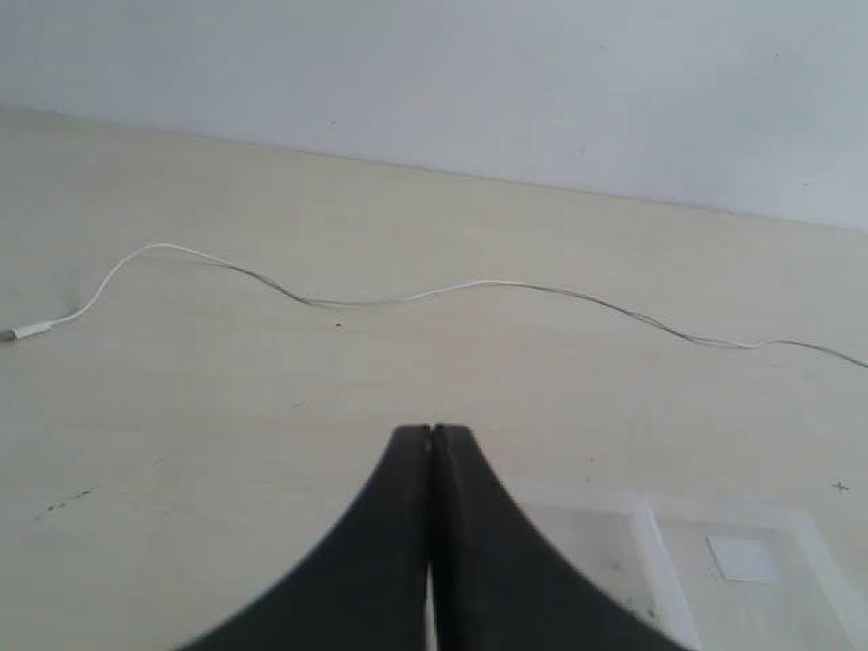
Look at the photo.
What's the range from the camera to the case in millimetres? Tell me briefly.
Estimated at 334 mm.

Give your best guess for how wide the case is. (in millimetres) Tell me briefly.
31 mm wide.

